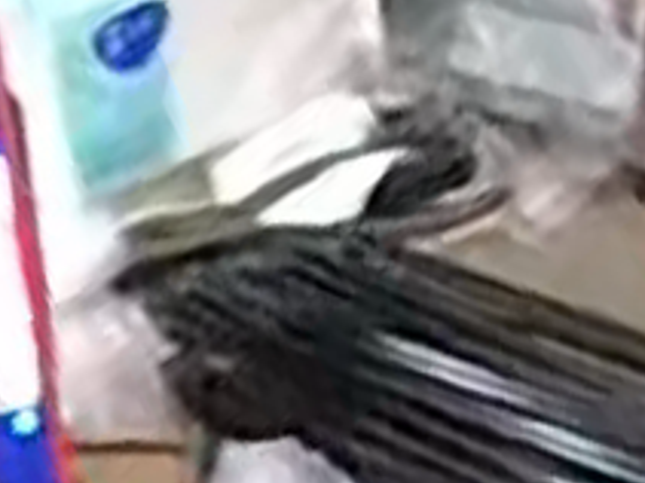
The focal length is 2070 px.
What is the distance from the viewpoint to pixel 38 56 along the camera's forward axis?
2.268ft

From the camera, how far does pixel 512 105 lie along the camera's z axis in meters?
0.78

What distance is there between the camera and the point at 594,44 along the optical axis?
0.79 metres

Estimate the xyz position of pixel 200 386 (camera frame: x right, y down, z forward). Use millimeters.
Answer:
(-37, 44, 622)

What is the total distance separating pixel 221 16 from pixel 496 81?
116 millimetres

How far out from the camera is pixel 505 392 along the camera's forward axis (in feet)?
2.07

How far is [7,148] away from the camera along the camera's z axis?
47.8cm

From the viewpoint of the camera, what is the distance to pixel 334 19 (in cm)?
76.0

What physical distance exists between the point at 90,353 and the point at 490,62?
0.716 feet

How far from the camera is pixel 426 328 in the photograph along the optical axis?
2.162 feet

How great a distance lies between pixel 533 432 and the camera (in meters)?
0.61

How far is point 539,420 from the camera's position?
0.62 metres

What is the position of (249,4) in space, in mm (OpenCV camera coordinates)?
(-26, -83, 727)

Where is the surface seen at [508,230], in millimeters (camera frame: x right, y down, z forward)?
(68, -4, 755)

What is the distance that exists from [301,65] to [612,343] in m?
0.17

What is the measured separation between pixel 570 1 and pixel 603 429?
231 mm
